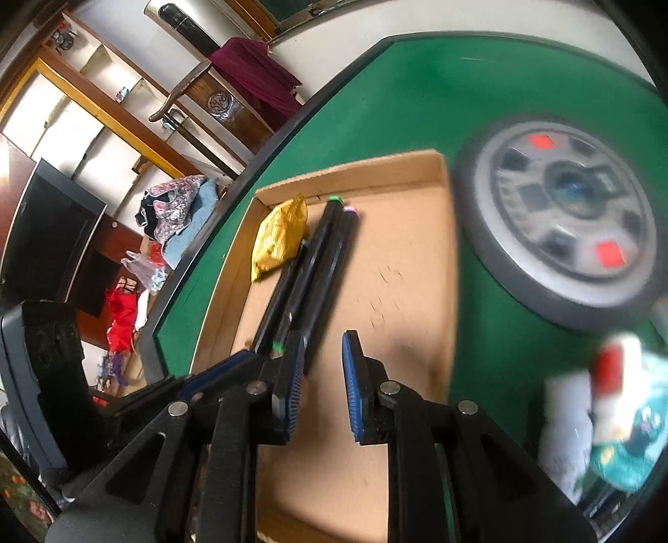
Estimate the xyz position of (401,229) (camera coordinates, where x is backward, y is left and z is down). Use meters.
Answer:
(-0.192, -0.062, -0.035)

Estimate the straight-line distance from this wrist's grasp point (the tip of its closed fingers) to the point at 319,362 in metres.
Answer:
0.06

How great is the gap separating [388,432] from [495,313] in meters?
0.12

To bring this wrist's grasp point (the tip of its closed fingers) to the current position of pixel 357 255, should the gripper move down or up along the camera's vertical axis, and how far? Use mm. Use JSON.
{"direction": "up", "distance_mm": 52}

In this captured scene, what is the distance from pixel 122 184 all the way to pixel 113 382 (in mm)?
1463

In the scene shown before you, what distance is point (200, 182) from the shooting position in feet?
4.81

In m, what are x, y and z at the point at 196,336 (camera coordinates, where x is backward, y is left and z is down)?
(-0.284, 0.154, 0.075)

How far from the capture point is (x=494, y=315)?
0.436 feet

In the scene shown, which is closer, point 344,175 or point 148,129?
point 344,175

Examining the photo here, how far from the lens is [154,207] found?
1.22 m

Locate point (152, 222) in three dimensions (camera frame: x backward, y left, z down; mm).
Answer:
(-1311, 1038, -322)

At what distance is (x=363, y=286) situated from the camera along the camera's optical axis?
18.8cm

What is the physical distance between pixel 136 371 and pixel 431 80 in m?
1.96

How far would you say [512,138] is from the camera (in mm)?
166

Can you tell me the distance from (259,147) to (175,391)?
1.00 m

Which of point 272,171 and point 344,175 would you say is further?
point 272,171

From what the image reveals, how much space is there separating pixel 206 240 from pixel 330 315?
25.3cm

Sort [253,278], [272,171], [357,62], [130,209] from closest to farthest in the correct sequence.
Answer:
[253,278] < [272,171] < [357,62] < [130,209]

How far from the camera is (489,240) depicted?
0.15 meters

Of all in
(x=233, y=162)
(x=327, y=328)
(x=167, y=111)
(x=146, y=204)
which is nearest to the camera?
(x=327, y=328)

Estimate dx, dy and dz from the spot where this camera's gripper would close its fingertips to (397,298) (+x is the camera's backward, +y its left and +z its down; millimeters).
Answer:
(-42, -51, -21)

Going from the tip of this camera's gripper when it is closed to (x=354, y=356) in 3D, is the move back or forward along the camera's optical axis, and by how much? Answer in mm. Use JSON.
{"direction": "back", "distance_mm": 33}

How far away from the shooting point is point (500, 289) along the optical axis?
13.7 centimetres

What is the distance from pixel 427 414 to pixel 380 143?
0.27m

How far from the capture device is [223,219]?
1.171 feet

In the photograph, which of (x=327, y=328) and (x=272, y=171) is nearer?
(x=327, y=328)

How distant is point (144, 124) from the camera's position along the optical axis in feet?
3.93
